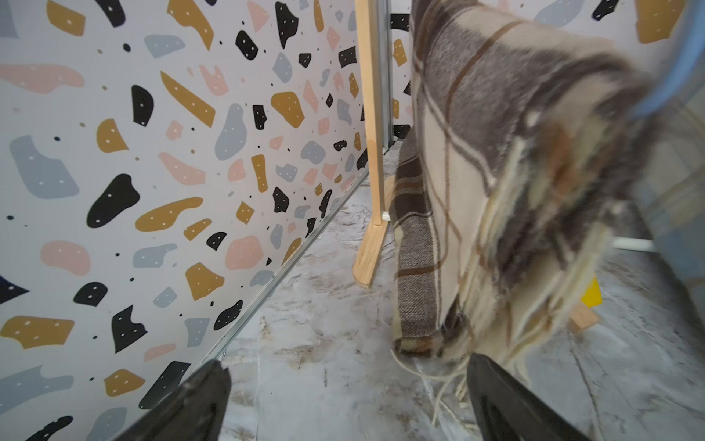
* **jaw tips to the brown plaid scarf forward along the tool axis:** 39 mm.
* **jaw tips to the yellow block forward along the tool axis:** 141 mm.
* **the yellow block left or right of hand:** Right.
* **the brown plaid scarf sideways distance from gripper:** Right by 71 mm.
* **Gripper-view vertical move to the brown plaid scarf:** Up.
